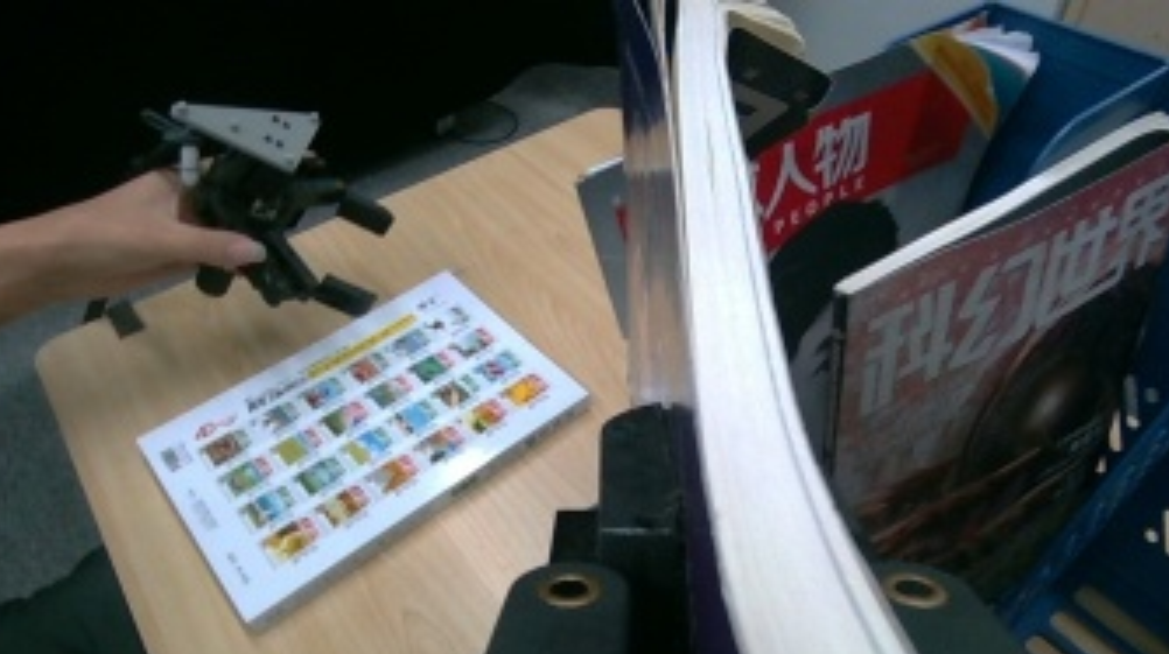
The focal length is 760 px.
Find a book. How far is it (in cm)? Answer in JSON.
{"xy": [323, 452], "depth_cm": 51.2}
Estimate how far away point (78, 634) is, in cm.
52.1
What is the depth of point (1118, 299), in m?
0.317
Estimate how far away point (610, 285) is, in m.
0.287
